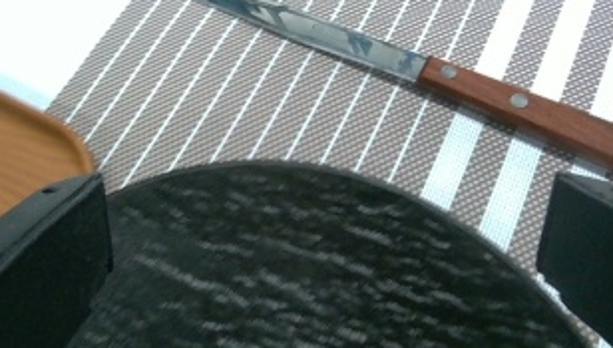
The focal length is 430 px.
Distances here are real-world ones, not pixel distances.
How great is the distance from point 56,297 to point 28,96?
14.3 centimetres

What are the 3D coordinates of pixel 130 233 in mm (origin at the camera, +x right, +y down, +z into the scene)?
(-55, 19, 133)

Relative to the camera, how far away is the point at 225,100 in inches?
6.83

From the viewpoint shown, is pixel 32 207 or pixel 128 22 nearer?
pixel 32 207

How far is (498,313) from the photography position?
0.125 meters

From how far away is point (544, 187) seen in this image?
0.160 metres

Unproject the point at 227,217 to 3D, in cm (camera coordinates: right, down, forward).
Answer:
(-2.5, 1.4, 13.6)

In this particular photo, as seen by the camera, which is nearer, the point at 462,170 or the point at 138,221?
the point at 138,221

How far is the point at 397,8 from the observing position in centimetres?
18.8

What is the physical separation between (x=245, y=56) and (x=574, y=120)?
0.415 feet

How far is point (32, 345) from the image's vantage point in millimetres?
62

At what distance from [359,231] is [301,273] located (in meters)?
0.022

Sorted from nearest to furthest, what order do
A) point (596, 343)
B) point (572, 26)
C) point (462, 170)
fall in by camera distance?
point (596, 343), point (462, 170), point (572, 26)

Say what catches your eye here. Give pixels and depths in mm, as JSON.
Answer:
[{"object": "knife", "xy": [458, 88], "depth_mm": 163}, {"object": "striped mat", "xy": [259, 92], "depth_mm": 174}, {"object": "dark plate", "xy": [329, 289], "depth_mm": 131}]

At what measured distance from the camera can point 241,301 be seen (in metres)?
0.131

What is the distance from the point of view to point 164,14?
189mm

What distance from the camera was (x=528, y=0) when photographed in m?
0.188

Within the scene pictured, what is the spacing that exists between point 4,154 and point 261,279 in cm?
11.7
